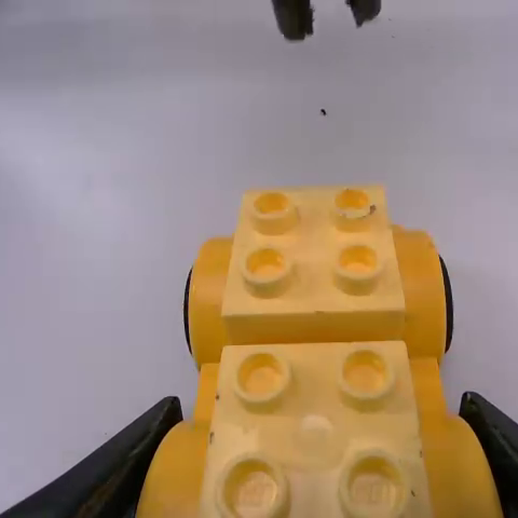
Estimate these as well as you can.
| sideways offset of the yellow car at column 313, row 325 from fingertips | Left 0.2 cm. |
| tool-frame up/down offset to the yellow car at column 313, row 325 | Up 3.1 cm. |
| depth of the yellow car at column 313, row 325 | 7.4 cm. |
